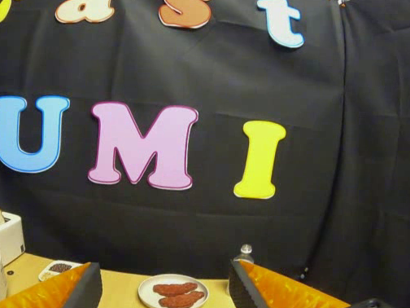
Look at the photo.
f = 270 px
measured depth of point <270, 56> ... 90.3 centimeters
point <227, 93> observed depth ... 87.5 centimeters
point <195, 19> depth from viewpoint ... 85.6 centimeters
